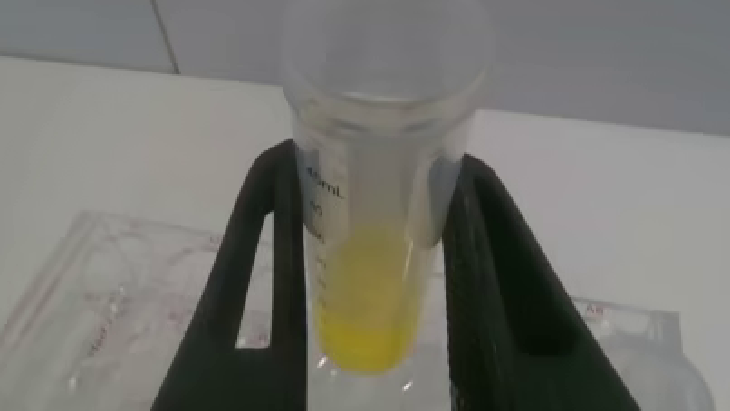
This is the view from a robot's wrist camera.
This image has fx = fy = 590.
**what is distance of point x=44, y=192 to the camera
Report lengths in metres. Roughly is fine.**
0.36m.

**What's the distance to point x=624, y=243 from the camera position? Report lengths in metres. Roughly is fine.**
0.32m.

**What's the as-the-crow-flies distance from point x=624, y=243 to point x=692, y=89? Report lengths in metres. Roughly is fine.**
0.10m.

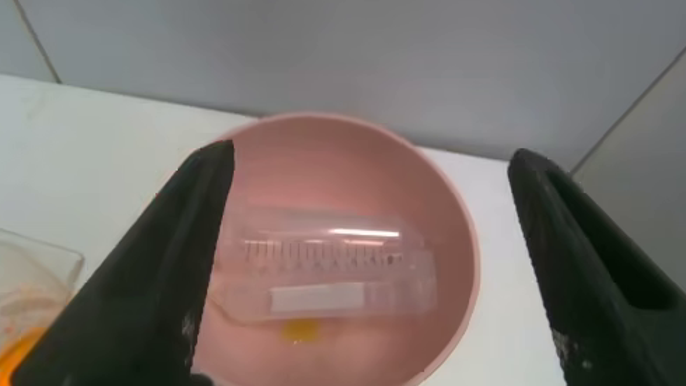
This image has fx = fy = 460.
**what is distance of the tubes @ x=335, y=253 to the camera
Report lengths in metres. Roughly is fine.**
0.27m.

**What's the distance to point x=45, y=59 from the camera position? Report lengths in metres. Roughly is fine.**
0.32m.

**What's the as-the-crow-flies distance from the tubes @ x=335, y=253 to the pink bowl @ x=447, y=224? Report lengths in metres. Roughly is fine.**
0.07m.

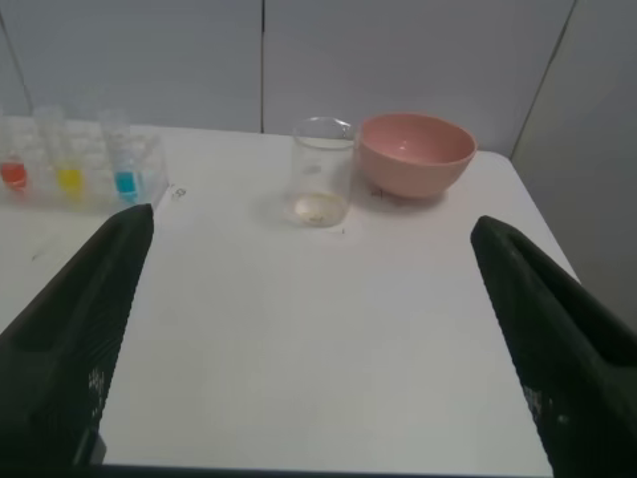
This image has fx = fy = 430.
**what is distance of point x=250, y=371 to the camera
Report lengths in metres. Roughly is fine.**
0.36m.

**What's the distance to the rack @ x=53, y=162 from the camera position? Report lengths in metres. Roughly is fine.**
0.49m.

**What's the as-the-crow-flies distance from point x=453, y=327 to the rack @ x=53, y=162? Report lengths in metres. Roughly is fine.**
0.48m.

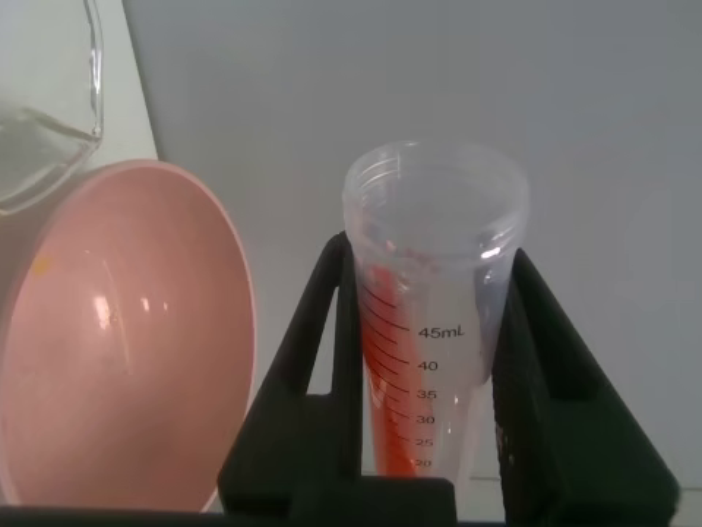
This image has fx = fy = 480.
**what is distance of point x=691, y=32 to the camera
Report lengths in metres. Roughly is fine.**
0.22m.

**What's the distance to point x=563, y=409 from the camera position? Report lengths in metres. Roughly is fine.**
0.07m.

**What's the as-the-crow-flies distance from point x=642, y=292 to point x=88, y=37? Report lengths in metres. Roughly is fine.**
0.34m.

